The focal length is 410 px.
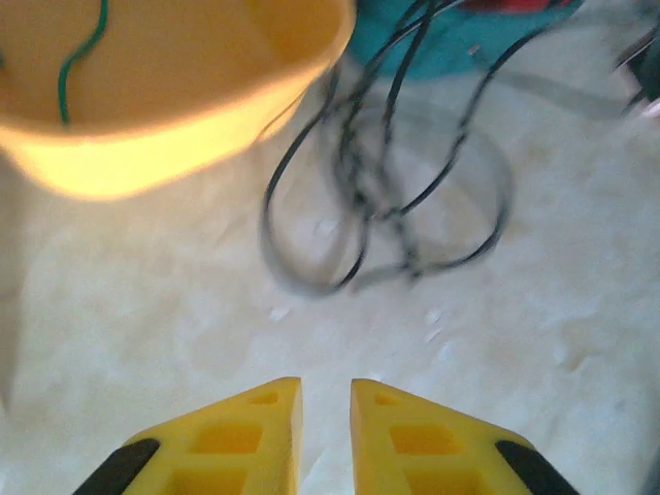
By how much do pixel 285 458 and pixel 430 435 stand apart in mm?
27

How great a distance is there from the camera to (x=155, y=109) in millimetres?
198

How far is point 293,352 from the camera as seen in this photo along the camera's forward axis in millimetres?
184

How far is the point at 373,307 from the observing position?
0.203m

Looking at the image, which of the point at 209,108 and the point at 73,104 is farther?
the point at 73,104

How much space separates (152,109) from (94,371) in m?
0.123

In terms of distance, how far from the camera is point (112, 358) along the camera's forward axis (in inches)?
6.32

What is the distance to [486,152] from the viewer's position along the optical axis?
0.265 m

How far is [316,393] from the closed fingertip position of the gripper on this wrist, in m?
0.092

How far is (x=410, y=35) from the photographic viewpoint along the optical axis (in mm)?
211

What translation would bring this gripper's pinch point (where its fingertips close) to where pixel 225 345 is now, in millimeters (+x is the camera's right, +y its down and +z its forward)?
(-43, 7, 82)

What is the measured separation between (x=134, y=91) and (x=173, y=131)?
0.287 ft

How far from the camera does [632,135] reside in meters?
0.324

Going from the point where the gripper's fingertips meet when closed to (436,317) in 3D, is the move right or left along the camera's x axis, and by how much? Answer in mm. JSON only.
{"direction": "right", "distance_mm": 59}

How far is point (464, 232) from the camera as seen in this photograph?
9.34 inches

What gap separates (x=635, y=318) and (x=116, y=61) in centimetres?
33.8

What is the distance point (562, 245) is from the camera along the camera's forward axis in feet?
0.847

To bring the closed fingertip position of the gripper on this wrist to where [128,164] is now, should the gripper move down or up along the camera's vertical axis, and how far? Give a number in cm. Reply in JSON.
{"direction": "up", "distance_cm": 6.5}

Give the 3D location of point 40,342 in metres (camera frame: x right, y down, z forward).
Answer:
(-0.109, 0.035, 0.155)

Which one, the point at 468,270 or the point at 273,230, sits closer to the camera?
the point at 273,230

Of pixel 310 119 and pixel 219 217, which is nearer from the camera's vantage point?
pixel 219 217

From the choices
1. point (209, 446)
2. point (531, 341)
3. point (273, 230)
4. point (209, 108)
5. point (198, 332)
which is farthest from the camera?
point (531, 341)

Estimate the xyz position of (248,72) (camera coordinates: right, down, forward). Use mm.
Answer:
(-41, -98, 222)

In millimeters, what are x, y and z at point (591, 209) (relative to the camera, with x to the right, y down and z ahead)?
(186, -28, 278)

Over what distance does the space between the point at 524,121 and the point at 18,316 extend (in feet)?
1.038

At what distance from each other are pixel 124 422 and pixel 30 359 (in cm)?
4.2

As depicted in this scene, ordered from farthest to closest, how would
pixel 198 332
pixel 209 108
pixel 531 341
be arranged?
1. pixel 531 341
2. pixel 198 332
3. pixel 209 108
